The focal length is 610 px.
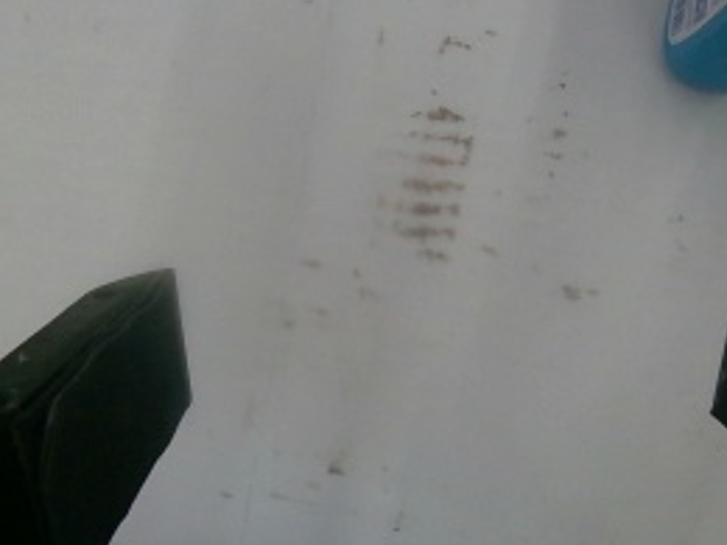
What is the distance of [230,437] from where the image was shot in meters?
0.308

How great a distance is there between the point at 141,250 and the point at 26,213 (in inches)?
2.46

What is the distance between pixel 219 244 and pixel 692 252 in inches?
8.93

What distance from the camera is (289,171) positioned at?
0.298 metres

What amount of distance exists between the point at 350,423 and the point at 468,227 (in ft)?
0.367

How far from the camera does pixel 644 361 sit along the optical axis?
0.283 m

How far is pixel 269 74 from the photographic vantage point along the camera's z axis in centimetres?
29.7

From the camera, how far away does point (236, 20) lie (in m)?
0.297

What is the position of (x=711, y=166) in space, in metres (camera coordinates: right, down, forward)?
(0.163, -0.050, 0.275)

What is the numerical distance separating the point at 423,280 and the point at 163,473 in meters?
0.164

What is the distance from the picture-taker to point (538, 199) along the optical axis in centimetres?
28.5

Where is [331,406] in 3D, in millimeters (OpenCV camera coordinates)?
(-16, 66, 301)

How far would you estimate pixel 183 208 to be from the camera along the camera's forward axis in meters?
0.305

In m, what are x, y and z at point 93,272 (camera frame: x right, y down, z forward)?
(-0.136, 0.000, 0.312)

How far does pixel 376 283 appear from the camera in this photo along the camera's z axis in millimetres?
295

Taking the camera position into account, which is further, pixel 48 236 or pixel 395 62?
pixel 48 236

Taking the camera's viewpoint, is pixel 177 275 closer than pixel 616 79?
No

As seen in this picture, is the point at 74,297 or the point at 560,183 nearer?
the point at 560,183

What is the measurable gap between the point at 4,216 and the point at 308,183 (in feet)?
0.518

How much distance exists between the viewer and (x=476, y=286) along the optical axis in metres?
0.290
